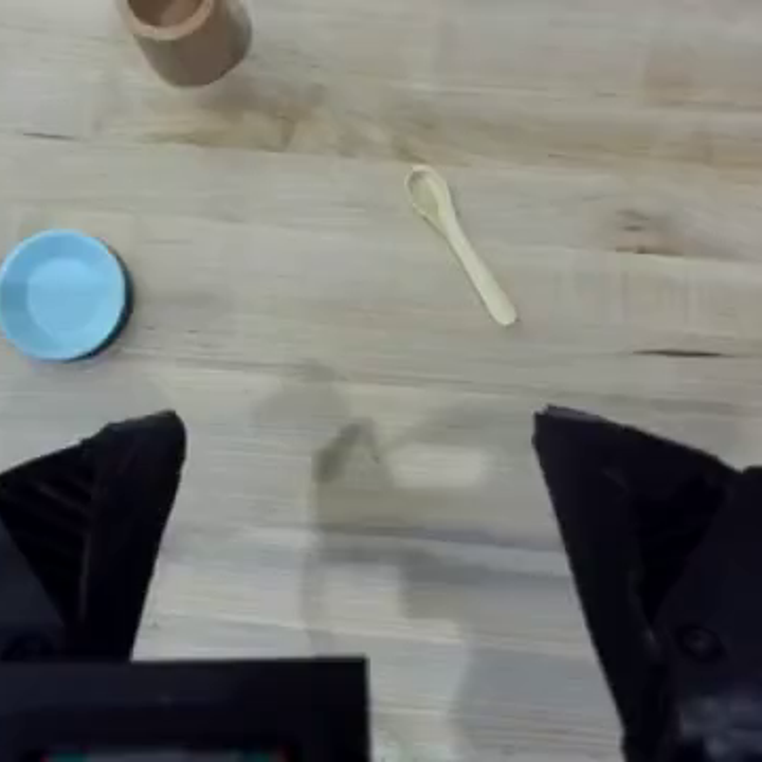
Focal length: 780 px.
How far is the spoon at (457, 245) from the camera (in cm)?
47.3
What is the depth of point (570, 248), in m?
0.464
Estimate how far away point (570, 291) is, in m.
0.461
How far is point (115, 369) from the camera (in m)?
0.467
